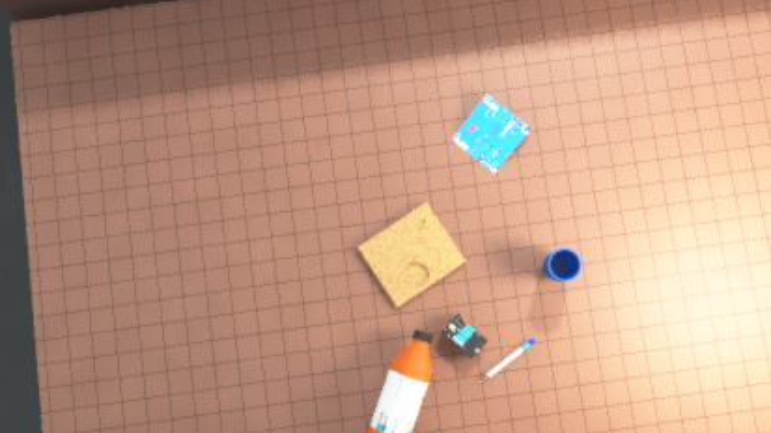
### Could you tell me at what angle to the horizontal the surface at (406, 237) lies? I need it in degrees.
Roughly 0°

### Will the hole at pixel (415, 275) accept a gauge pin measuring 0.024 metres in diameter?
Yes

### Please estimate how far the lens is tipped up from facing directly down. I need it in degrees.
Roughly 8°

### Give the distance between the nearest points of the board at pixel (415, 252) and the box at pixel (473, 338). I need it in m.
Roughly 0.062 metres

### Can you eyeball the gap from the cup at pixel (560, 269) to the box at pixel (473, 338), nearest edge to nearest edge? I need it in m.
Roughly 0.138 metres

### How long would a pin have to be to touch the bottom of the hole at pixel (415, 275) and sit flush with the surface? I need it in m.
Roughly 0.005 metres

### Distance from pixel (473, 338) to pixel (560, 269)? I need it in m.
Roughly 0.180 metres

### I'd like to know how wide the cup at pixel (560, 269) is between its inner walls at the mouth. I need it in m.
Roughly 0.045 metres

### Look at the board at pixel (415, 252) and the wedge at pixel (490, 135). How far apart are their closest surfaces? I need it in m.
Roughly 0.110 metres

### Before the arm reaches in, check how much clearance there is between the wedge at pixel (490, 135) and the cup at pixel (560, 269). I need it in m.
Roughly 0.158 metres

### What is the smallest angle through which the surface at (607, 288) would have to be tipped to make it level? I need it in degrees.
Roughly 0°

